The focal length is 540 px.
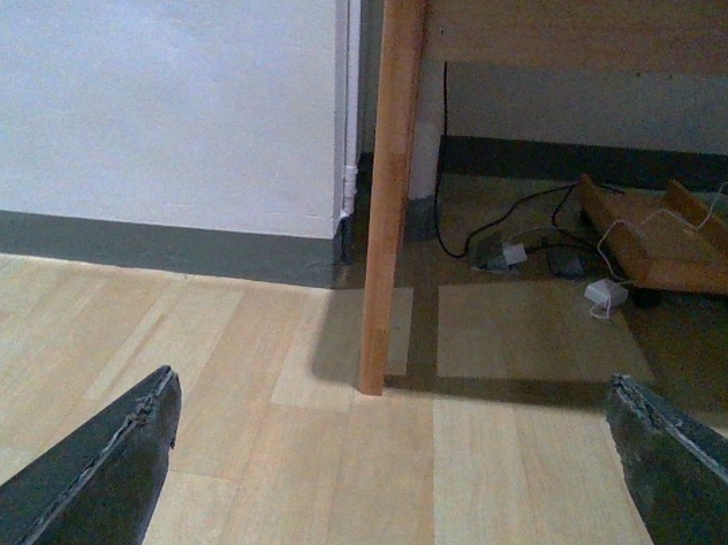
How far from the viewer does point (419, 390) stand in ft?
2.76

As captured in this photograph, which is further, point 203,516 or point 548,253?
point 548,253

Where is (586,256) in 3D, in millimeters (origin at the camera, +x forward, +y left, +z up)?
(1232, -502, 36)

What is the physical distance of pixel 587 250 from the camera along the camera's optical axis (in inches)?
49.52

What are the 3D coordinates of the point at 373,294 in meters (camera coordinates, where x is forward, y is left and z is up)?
(0.710, -0.012, -0.028)

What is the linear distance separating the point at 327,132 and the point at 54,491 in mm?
879

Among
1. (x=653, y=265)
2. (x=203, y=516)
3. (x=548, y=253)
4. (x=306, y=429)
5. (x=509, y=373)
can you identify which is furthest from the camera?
(x=548, y=253)

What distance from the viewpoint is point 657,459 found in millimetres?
87

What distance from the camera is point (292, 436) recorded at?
75.0 centimetres

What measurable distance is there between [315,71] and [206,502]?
0.66 metres

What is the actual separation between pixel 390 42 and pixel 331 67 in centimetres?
28.4

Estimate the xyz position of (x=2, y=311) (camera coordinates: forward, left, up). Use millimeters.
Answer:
(957, 667, -72)

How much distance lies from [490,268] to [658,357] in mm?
365

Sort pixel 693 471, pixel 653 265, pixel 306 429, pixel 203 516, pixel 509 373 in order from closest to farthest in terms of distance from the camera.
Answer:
pixel 693 471
pixel 203 516
pixel 306 429
pixel 509 373
pixel 653 265

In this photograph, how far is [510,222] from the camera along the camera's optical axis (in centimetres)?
137.1

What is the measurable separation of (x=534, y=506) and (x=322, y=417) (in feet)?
1.00

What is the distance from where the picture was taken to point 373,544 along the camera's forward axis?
0.61 meters

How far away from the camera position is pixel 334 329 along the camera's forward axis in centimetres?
96.5

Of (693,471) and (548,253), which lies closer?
(693,471)

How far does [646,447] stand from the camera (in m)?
0.09

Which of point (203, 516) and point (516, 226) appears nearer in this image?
point (203, 516)

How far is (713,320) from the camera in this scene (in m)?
1.05

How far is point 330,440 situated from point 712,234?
902mm
